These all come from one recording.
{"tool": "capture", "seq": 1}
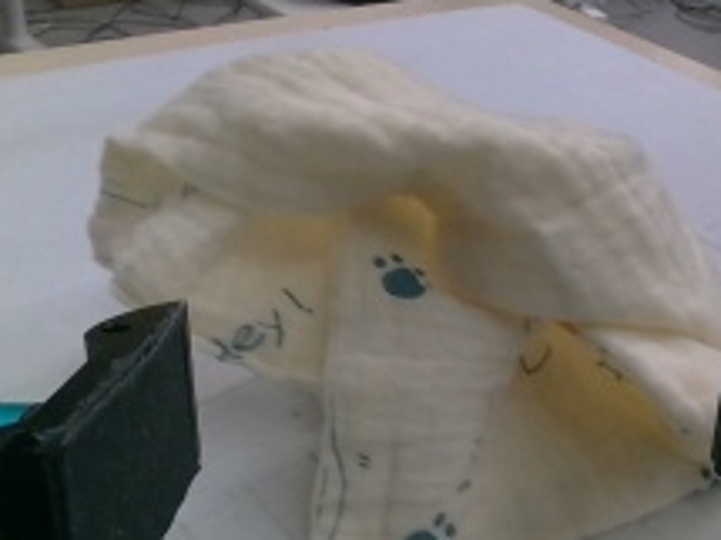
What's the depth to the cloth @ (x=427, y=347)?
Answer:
6.8in
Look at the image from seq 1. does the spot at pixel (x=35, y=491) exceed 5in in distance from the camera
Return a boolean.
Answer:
False
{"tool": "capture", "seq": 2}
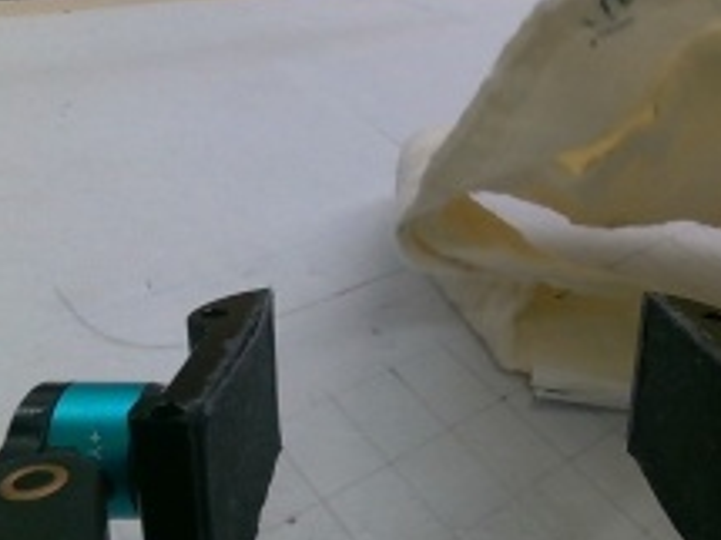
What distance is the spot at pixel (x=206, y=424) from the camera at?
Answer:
2.9in
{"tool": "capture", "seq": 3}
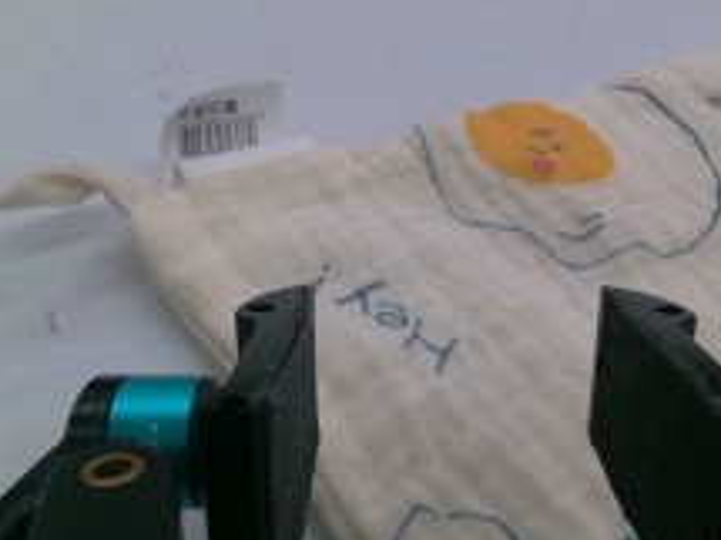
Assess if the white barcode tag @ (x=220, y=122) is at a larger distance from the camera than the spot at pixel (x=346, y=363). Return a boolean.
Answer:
True
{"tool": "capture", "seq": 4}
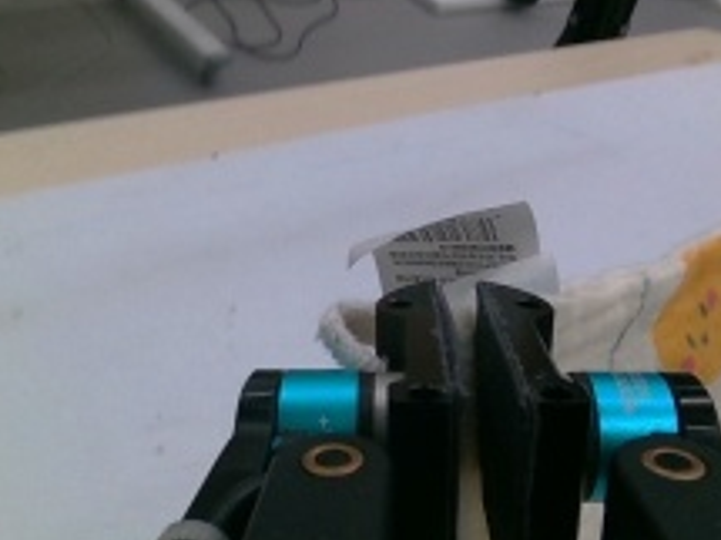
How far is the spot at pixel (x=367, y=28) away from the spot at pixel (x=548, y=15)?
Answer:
25.4in
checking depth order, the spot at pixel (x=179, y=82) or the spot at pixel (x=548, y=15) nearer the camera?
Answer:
The spot at pixel (x=179, y=82)
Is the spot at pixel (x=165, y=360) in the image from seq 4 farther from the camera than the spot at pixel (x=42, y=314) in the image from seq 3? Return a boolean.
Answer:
True
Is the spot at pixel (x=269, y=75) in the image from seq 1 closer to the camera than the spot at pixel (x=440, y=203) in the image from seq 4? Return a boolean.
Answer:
True
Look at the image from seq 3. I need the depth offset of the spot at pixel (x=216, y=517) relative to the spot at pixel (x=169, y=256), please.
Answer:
-3.1in
